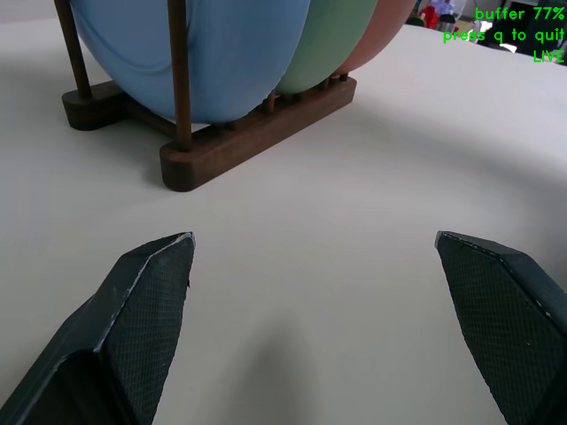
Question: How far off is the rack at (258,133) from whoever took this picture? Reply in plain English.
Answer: Along the camera's viewing axis, the rack at (258,133) is 23.7 centimeters out.

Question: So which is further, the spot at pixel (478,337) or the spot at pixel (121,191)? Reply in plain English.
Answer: Of the spot at pixel (478,337) and the spot at pixel (121,191), the more distant from the viewpoint is the spot at pixel (121,191).

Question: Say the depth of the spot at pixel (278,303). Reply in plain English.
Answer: The picture puts the spot at pixel (278,303) at a depth of 15.2 centimeters.

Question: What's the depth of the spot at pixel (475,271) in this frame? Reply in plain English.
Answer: The spot at pixel (475,271) appears at a camera distance of 8.1 centimeters.

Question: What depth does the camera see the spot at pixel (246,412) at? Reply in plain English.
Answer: The camera sees the spot at pixel (246,412) at a depth of 11.6 centimeters.

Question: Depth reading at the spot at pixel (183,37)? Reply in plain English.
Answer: Relative to the camera, the spot at pixel (183,37) sits at a depth of 16.3 centimeters.

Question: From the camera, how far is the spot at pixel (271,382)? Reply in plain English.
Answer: The camera depth at the spot at pixel (271,382) is 12.5 centimeters.

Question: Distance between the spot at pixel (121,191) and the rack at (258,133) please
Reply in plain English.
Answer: Going straight from the spot at pixel (121,191) to the rack at (258,133) covers 9.4 centimeters.

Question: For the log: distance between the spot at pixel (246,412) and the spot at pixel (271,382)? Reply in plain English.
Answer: The distance of the spot at pixel (246,412) from the spot at pixel (271,382) is about 1.4 centimeters.

